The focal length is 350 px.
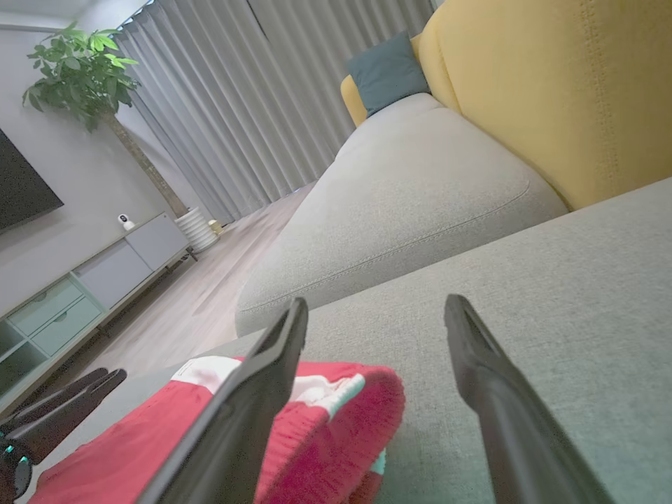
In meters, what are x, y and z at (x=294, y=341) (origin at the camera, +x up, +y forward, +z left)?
(-0.024, 0.092, 0.011)

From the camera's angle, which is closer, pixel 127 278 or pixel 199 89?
pixel 127 278

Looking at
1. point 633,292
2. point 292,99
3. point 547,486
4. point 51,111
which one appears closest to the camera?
point 547,486

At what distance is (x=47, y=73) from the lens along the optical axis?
288.3cm

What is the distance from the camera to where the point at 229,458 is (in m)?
0.062

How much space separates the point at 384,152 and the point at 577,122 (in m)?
0.571

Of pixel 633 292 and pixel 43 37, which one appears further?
pixel 43 37

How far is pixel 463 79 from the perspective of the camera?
39.53 inches

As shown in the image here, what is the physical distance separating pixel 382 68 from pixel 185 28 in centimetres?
209.7

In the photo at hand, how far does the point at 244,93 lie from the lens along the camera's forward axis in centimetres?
352.4

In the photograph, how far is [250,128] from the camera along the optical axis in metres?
3.652

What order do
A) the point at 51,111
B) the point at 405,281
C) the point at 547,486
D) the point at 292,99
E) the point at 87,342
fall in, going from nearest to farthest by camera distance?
the point at 547,486 < the point at 405,281 < the point at 87,342 < the point at 51,111 < the point at 292,99

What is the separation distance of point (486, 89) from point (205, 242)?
3.102 m

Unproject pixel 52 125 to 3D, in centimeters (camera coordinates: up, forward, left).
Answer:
(95.3, 283.5, 214.0)

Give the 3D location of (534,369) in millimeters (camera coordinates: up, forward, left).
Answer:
(-56, 152, -95)

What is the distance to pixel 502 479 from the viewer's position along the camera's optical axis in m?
0.059

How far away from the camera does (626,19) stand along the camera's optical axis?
0.938 feet

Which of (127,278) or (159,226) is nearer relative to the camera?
(127,278)

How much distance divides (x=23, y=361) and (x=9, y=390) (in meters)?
0.167

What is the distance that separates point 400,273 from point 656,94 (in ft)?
1.085

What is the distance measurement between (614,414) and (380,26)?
11.839 ft

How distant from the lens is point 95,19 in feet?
11.379

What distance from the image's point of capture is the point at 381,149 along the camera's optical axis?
38.51 inches
